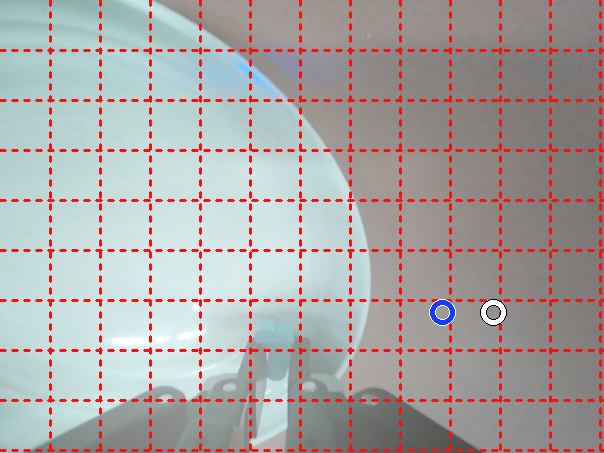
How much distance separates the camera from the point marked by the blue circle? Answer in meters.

Around 0.167 m.

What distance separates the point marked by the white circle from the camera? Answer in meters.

I'd say 0.168 m.

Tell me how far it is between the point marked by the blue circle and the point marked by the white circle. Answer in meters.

About 0.024 m.

